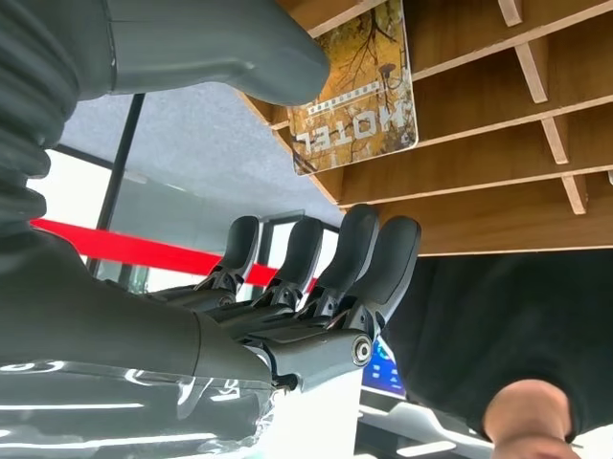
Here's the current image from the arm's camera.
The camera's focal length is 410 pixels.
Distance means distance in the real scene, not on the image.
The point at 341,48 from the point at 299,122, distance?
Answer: Somewhere around 0.03 metres.
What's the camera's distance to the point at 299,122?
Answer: I'd estimate 0.14 metres.
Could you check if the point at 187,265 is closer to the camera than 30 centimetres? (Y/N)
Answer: N
